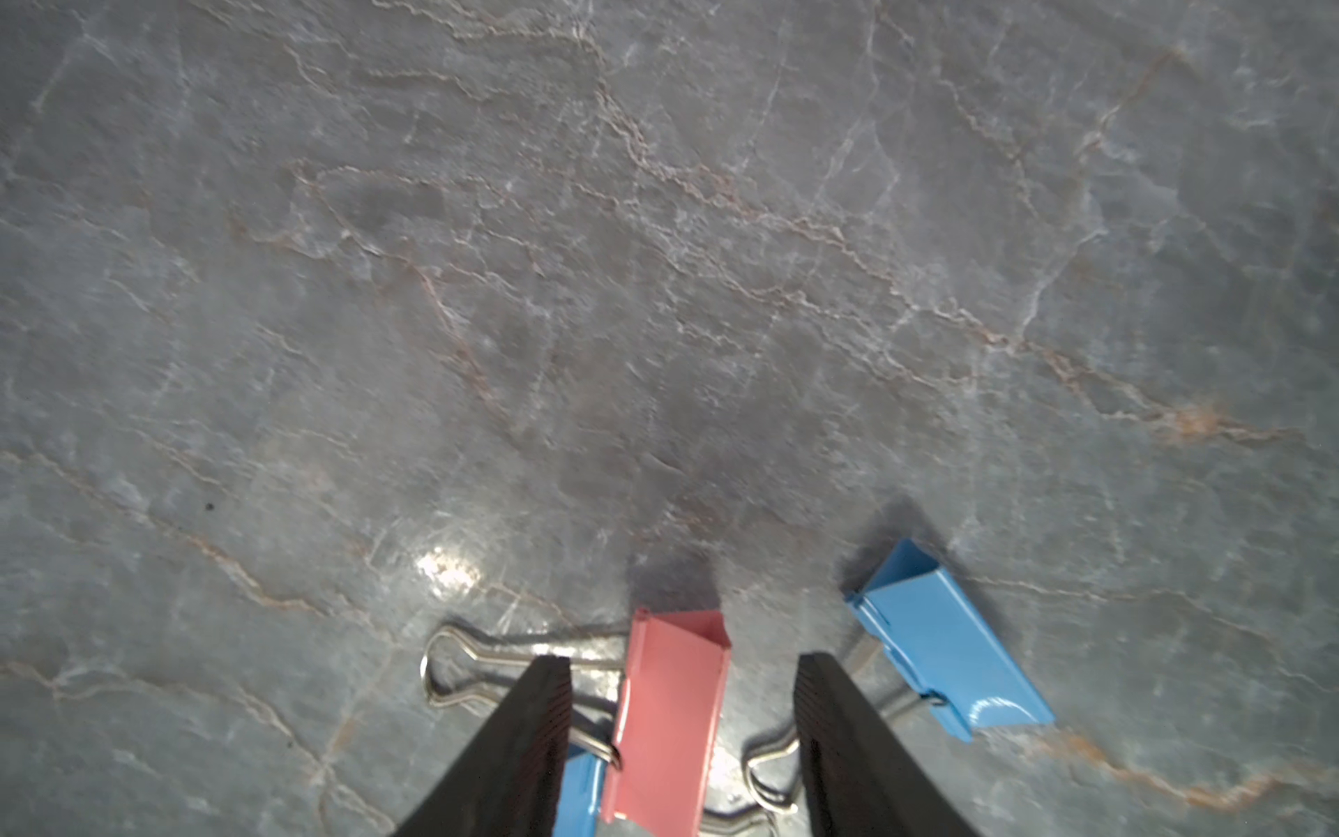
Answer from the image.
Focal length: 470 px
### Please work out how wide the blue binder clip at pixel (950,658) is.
Roughly 2.6 cm.

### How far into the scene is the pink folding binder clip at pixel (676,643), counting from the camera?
Roughly 11.9 cm.

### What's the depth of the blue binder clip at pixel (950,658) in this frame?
Roughly 12.6 cm.

